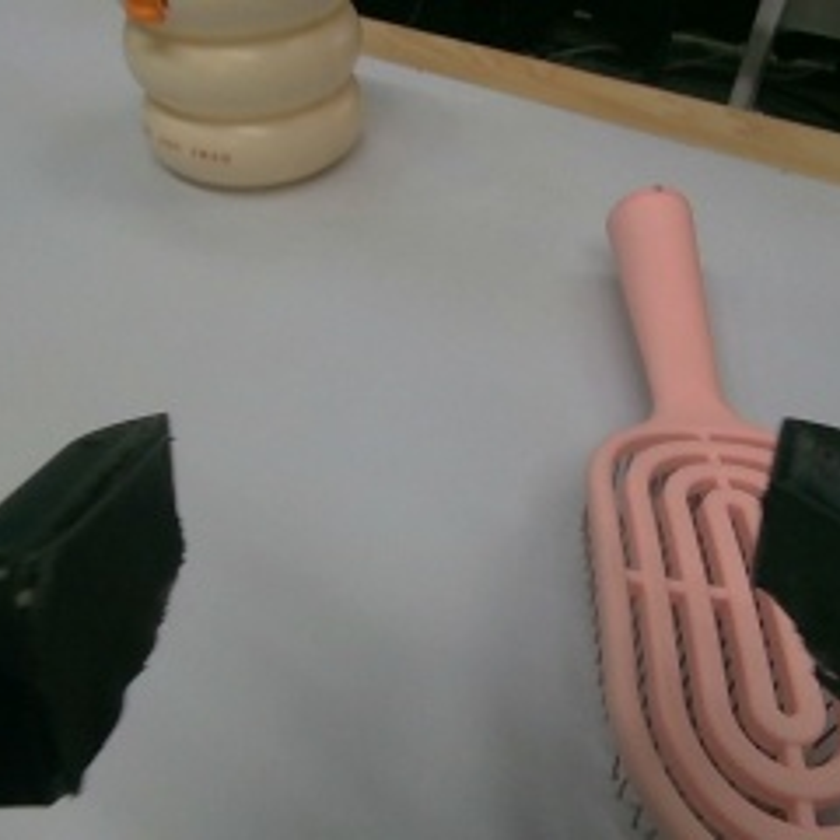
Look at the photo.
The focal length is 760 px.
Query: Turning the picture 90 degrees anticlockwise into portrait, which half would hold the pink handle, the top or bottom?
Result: Top.
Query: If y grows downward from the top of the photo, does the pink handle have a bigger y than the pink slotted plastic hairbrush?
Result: No.
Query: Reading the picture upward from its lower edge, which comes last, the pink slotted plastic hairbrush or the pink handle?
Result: The pink handle.
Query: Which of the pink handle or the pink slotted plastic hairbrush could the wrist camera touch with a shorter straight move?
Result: The pink slotted plastic hairbrush.
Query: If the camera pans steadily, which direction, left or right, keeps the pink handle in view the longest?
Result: Right.
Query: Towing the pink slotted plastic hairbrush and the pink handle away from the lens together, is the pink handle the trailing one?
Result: No.
